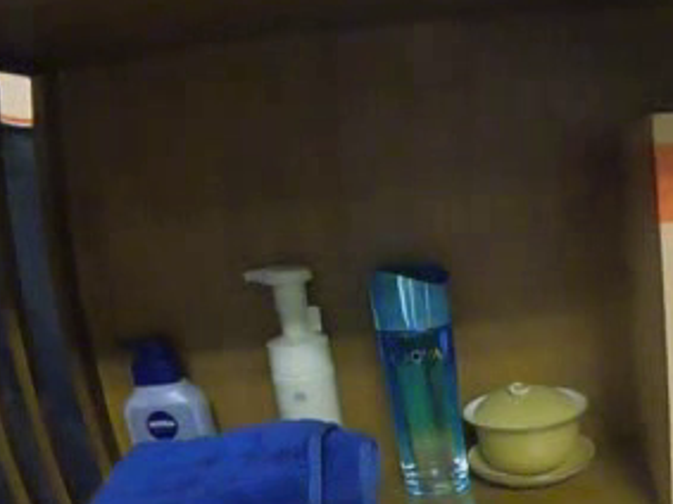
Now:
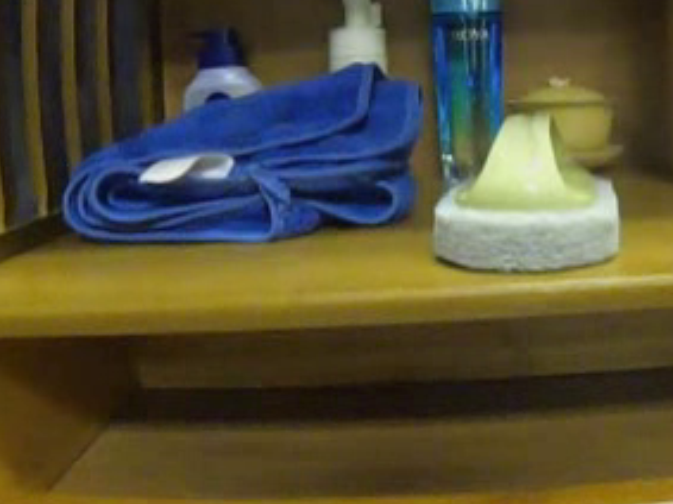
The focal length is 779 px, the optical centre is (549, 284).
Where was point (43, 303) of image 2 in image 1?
out of view
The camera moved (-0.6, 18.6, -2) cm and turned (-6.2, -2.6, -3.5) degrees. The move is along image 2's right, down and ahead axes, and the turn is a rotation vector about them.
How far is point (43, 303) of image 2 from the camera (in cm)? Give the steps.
In image 1: out of view, so can't triangulate
Depth by eye: about 26.6 cm
